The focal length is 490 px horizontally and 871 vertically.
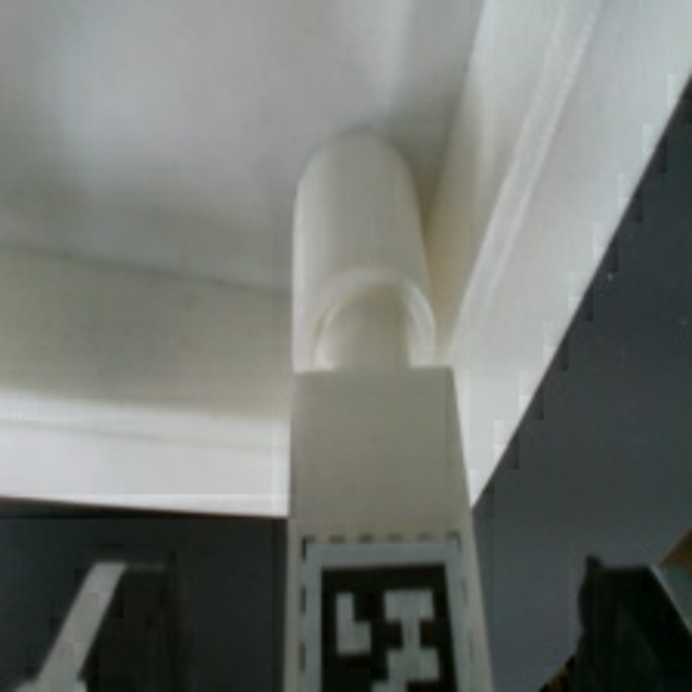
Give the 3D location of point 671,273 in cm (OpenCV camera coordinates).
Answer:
(10.2, -1.2, 15.5)

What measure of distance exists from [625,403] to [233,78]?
0.524ft

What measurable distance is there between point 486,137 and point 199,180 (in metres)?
0.07

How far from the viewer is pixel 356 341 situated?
4.00 inches

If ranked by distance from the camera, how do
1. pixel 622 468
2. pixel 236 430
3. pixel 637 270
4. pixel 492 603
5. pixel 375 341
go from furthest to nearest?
1. pixel 492 603
2. pixel 622 468
3. pixel 637 270
4. pixel 236 430
5. pixel 375 341

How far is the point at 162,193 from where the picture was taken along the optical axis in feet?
0.39

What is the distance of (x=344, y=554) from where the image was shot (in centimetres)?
7.9

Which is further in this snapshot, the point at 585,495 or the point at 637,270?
the point at 585,495

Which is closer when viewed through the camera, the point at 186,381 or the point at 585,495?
the point at 186,381

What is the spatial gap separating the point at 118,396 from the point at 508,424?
0.320ft

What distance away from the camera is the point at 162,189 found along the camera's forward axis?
0.12 metres

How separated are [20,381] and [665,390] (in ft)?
0.68

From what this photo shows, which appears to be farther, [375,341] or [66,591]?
[66,591]

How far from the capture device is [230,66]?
10.6cm

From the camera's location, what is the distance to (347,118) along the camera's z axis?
0.11 metres

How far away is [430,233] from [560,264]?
33 millimetres

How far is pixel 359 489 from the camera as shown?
3.27 inches

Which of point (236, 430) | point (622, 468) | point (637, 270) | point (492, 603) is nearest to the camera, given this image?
point (236, 430)

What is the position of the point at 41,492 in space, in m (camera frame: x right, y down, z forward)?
(-0.081, 0.022, 0.128)

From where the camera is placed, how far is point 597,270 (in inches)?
6.00

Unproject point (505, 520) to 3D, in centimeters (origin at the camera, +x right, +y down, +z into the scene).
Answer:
(7.0, 4.6, 22.2)

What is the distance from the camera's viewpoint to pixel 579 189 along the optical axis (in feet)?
0.31
